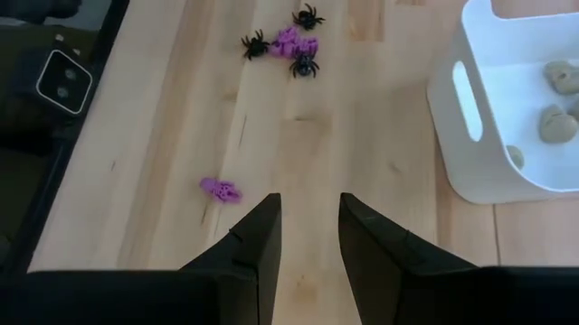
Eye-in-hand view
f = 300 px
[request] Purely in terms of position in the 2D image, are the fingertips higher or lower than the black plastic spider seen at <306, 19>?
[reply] Lower.
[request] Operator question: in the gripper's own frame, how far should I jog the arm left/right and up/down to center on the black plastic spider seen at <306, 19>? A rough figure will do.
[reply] Right by 1 cm, up by 9 cm.
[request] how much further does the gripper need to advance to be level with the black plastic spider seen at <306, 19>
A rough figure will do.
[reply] 23 cm.
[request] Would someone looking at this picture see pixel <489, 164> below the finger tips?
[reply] No.
